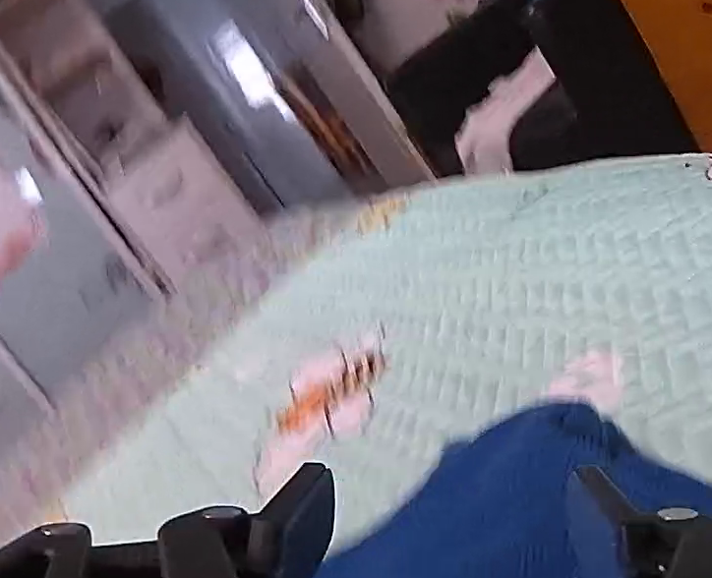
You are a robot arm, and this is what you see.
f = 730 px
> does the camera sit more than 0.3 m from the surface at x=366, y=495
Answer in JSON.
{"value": true}
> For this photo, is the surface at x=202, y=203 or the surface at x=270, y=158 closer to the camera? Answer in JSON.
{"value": "surface at x=202, y=203"}
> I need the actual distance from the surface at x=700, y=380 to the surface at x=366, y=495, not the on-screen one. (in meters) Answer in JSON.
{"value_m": 0.20}
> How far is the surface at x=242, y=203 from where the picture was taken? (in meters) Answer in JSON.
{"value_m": 2.51}
